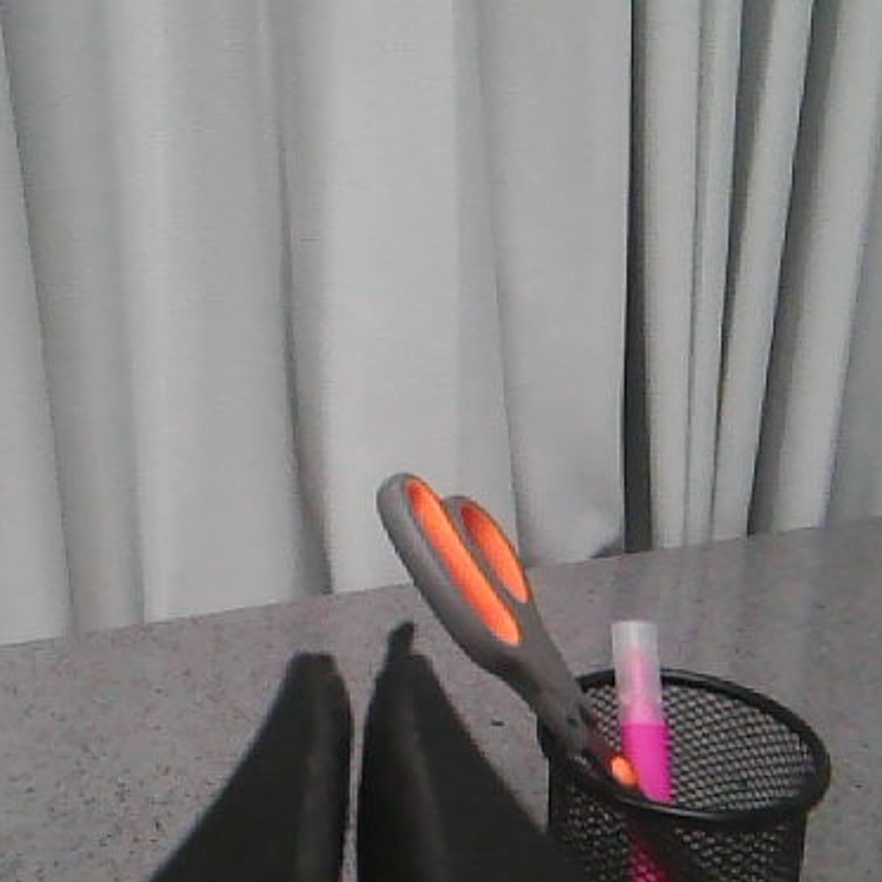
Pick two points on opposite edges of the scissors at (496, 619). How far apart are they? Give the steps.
Real size ≈ 10.1 cm
Endpoints: (411, 476), (578, 754)
Size in the image = √((578 - 411)² + (754 - 476)²) = 324 px
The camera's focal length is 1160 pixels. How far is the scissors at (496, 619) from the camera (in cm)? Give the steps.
Distance = focal length · real size / size in the image = 1160 · 10.1 / 324 = 36.2 cm
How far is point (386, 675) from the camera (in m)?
0.108
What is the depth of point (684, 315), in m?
0.757
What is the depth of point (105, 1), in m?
0.567
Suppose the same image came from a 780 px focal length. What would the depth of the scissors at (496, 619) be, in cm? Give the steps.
Distance = focal length · real size / size in the image = 780 · 10.1 / 324 = 24.3 cm
